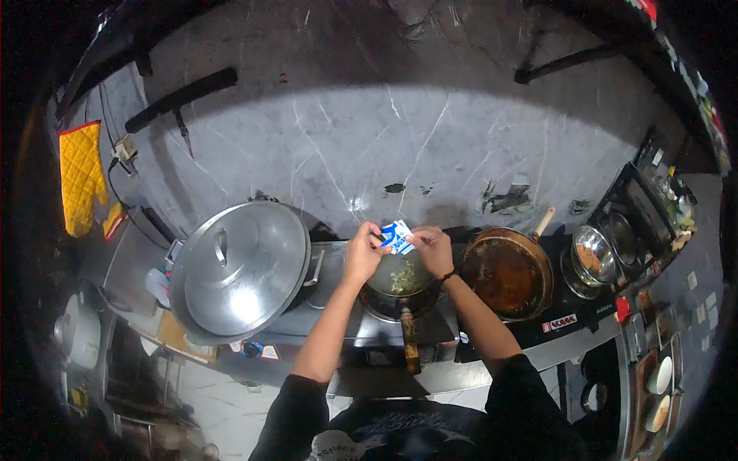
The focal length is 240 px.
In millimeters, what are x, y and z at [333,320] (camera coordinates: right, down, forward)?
(-76, 155, 379)

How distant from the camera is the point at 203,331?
0.405m

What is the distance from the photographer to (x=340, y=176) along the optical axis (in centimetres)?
61.5

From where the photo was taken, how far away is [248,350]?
52.6cm

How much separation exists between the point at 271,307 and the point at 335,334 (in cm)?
16.8

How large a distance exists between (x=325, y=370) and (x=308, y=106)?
523mm

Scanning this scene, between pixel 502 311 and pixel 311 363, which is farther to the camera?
pixel 502 311

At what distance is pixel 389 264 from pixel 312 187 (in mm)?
302

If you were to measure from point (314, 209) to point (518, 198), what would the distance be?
2.172 feet

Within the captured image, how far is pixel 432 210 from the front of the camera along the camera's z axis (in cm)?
72.9

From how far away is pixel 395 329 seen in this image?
1.773 ft

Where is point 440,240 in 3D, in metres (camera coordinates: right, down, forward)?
(0.121, 0.022, 0.450)

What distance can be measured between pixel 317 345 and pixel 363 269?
16.4 centimetres

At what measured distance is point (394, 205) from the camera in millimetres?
705

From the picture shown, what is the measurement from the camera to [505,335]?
13.46 inches

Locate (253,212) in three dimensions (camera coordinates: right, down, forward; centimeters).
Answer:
(-35.0, -4.9, 60.0)

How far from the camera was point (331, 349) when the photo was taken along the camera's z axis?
1.176ft

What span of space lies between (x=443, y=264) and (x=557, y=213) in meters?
0.616

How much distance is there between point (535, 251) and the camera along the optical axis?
23.76 inches
